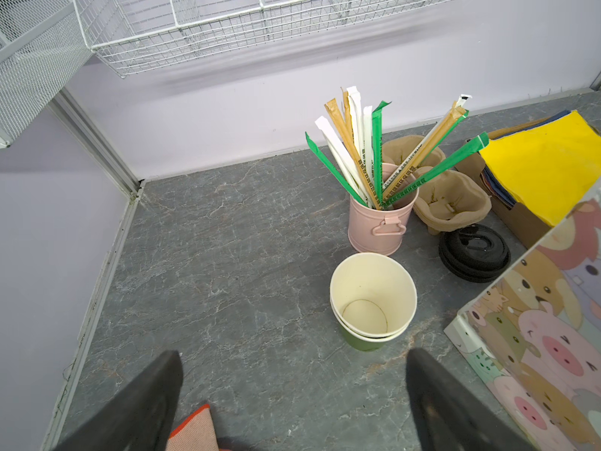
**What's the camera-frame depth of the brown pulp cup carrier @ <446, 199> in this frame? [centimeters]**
46.2 cm

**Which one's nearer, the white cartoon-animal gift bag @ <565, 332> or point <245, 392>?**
the white cartoon-animal gift bag @ <565, 332>

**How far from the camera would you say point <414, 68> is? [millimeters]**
563 mm

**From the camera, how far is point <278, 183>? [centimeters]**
56.9 cm

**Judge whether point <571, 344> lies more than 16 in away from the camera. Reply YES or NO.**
NO

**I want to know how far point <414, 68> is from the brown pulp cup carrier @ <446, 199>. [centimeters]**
29.5 cm

